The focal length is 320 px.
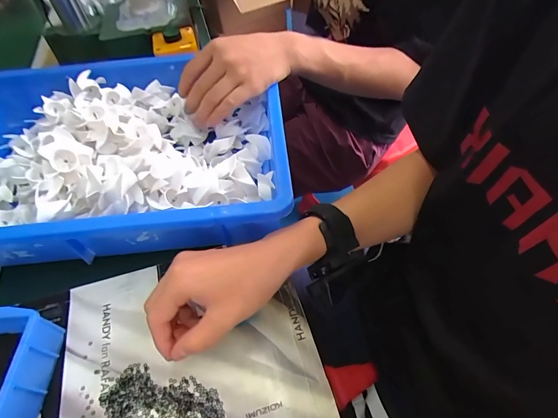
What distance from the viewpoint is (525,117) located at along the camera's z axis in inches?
8.08

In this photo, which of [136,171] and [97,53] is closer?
[136,171]

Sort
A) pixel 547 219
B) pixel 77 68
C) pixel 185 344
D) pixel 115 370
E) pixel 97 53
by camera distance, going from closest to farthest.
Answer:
pixel 547 219
pixel 185 344
pixel 115 370
pixel 77 68
pixel 97 53

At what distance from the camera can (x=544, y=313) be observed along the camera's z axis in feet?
0.72

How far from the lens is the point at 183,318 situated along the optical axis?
0.29 metres

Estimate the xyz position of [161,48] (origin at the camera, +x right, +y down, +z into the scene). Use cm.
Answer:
(-17.9, -24.5, 49.4)

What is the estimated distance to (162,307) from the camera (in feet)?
0.84

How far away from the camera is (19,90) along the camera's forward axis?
0.46 meters

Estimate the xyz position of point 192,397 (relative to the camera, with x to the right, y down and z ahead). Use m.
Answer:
(-0.073, 0.160, 0.275)

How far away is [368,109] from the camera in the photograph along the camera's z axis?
2.142 feet

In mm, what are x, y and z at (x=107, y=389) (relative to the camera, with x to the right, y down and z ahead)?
(-149, 157, 281)

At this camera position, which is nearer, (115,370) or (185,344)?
(185,344)

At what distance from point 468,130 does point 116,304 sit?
0.37 meters

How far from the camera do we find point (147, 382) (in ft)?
0.93

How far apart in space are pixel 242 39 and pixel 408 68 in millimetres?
238

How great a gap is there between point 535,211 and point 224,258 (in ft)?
0.73

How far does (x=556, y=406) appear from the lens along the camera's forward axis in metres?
0.22

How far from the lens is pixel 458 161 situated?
28.3 centimetres

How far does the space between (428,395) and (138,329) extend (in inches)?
12.66

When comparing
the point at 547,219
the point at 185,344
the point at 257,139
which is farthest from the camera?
the point at 257,139

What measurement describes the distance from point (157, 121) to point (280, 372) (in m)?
0.35

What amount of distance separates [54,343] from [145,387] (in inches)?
3.73

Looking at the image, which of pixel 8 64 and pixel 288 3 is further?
pixel 288 3
